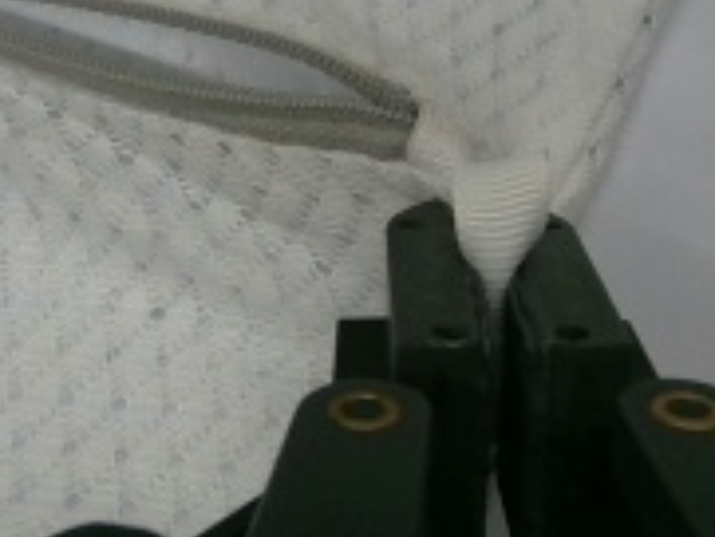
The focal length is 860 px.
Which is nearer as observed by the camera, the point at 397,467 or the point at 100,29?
the point at 397,467

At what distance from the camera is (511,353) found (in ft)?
0.275

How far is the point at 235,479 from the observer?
9.7 centimetres

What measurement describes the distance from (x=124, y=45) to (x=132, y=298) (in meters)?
0.052

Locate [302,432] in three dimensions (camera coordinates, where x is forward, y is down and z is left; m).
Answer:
(0.070, 0.013, 0.004)

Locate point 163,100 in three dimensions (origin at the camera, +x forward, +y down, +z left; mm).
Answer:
(120, -23, 27)

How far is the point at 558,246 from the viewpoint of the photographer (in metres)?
0.091

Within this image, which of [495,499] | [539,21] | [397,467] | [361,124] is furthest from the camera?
[539,21]

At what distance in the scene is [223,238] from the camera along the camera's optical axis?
10.7 centimetres

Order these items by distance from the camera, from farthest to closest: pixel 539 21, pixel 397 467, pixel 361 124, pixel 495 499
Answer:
1. pixel 539 21
2. pixel 361 124
3. pixel 495 499
4. pixel 397 467

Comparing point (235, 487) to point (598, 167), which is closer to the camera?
point (235, 487)

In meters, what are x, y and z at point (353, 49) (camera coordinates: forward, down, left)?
(0.138, -0.036, 0.001)

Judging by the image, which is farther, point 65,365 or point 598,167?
point 598,167

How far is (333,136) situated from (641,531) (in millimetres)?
66

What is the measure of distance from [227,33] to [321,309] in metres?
0.058

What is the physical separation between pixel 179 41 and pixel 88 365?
6.0cm

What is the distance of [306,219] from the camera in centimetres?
10.8

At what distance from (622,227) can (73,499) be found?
8.2cm

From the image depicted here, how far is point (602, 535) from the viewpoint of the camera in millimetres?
76

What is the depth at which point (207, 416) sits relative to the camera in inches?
3.92

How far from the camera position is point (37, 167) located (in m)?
0.112

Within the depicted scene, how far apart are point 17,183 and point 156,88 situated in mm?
24

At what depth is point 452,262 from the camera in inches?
3.52
